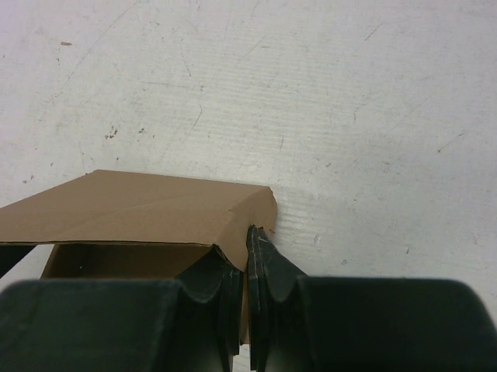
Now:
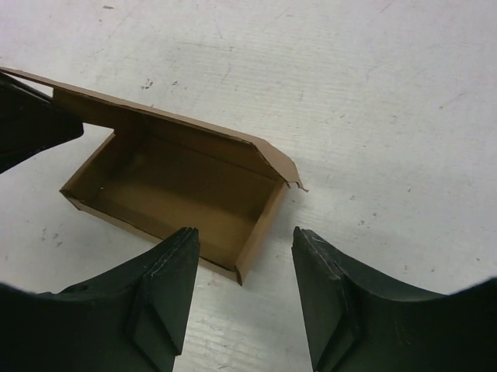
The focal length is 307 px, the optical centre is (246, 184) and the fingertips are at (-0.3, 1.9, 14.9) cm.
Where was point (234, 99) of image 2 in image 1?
[208, 148]
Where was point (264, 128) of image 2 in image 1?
[241, 181]
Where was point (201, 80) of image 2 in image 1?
[170, 127]
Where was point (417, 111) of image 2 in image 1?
[412, 156]
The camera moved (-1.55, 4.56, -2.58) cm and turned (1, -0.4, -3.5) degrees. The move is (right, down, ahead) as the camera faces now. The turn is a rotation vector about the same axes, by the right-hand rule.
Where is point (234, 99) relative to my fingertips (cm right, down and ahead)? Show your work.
Match in image 1: (208, 148)
Lens distortion: small
Without the rotation = (208, 148) rotated by (-1, 0.4, 3.5) degrees = (212, 151)
Disparity in y = 151 - 99 = 52 px
Pixels from centre = 151 - 184 = -33 px
Depth = (focal length * move down - pixels from centre * move ahead) / disparity = (307 * 4.56 - (-33) * (-2.58)) / 52 = (1399.92 - 85.14) / 52 = 1314.78 / 52 = 25.3 cm
Right of the camera = (x - centre x) * depth / focal length = (234 - 246) * 25.3 / 307 = -1.0 cm
Down from the camera = (y - centre y) * depth / focal length = (99 - 184) * 25.3 / 307 = -7.0 cm
From the fingertips = (right, down, depth) - fingertips = (-1.0, -7.0, 25.3) - (-0.3, 1.9, 14.9) = (-0.7, -8.9, 10.4) cm
Would the fingertips close on that exact spot? no
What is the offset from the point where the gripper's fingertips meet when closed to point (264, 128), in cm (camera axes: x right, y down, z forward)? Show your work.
Match in image 1: (241, 181)
Lens distortion: small
Without the rotation = (241, 181) rotated by (-1, 0.4, 3.5) degrees = (243, 186)
Disparity in y = 186 - 128 = 58 px
Pixels from centre = 186 - 184 = 2 px
Depth = (focal length * move down - pixels from centre * move ahead) / disparity = (307 * 4.56 - 2 * (-2.58)) / 58 = (1399.92 - (-5.16)) / 58 = 1405.08 / 58 = 24.2 cm
Right of the camera = (x - centre x) * depth / focal length = (264 - 246) * 24.2 / 307 = 1.4 cm
Down from the camera = (y - centre y) * depth / focal length = (128 - 184) * 24.2 / 307 = -4.4 cm
From the fingertips = (right, down, depth) - fingertips = (1.4, -4.4, 24.2) - (-0.3, 1.9, 14.9) = (1.7, -6.3, 9.3) cm
Would the fingertips close on that exact spot? no
